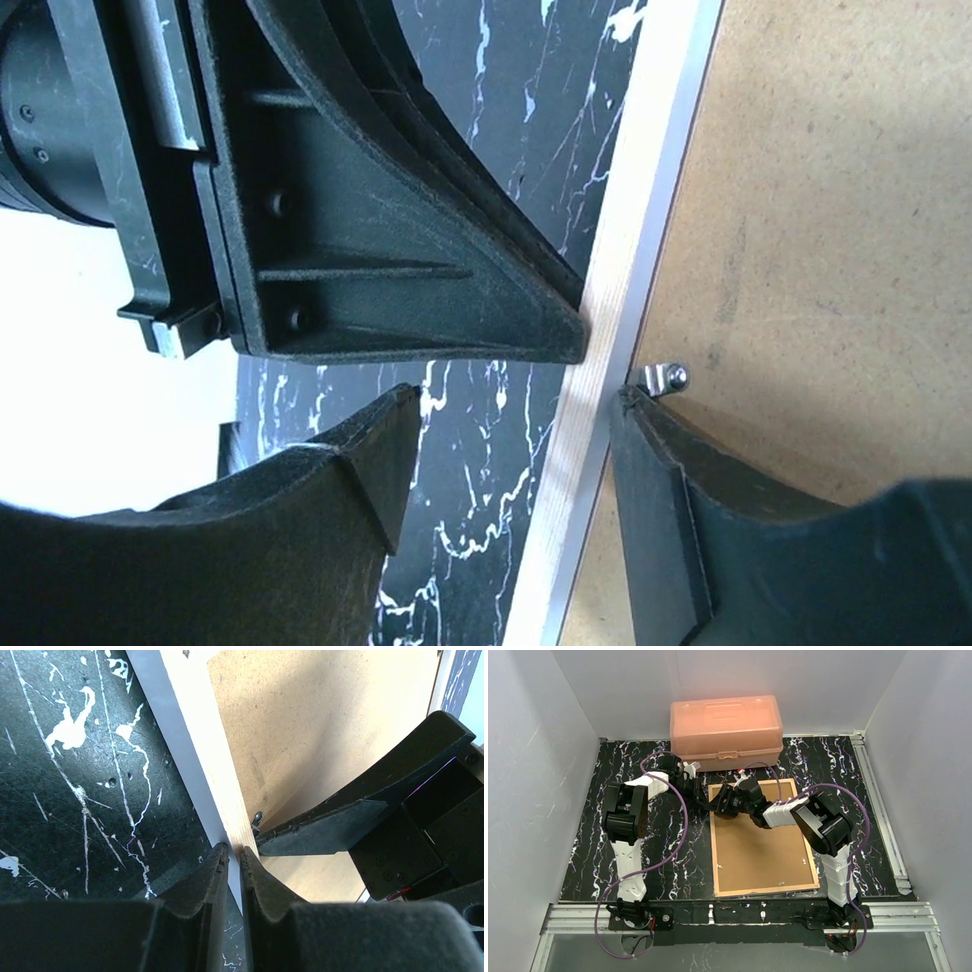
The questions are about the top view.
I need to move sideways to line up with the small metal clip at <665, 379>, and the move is 0.04 metres to the right.
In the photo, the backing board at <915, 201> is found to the right of the gripper.
